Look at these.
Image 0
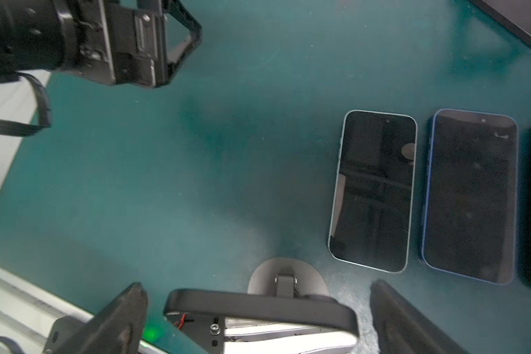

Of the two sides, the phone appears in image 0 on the right.
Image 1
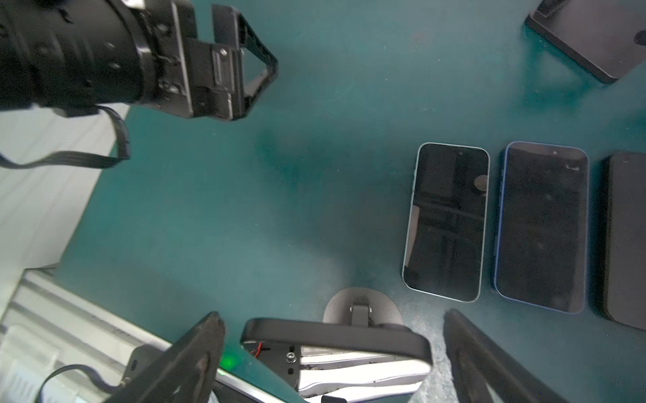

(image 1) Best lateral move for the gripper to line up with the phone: right.
